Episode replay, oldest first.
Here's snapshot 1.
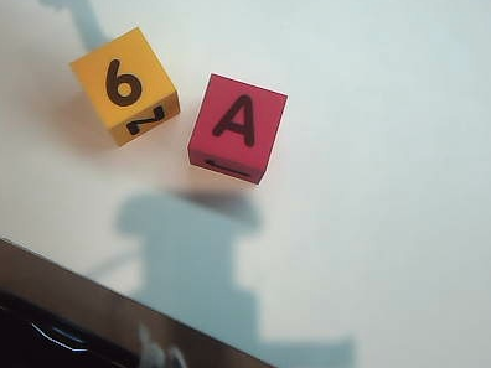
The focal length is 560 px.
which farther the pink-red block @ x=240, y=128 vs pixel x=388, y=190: pixel x=388, y=190
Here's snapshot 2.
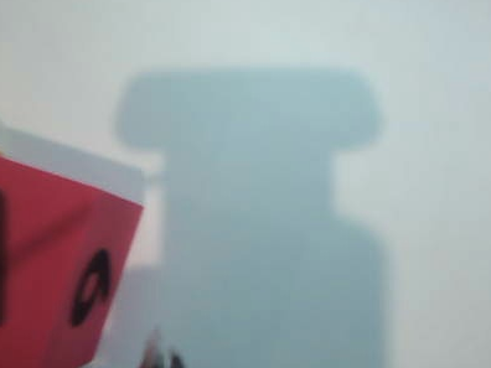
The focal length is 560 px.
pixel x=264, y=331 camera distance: 18.0 cm
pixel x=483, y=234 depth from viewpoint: 18.0 cm
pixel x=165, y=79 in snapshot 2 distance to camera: 18.7 cm
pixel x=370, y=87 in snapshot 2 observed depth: 18.4 cm
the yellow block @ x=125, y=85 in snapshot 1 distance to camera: 34.5 cm
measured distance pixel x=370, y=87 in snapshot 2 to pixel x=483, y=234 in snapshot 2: 5.7 cm
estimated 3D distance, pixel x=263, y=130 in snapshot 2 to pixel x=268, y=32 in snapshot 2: 3.3 cm
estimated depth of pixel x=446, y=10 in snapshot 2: 18.4 cm
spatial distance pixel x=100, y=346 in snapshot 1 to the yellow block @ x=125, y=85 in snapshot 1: 79.3 cm
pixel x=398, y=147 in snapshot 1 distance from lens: 40.5 cm
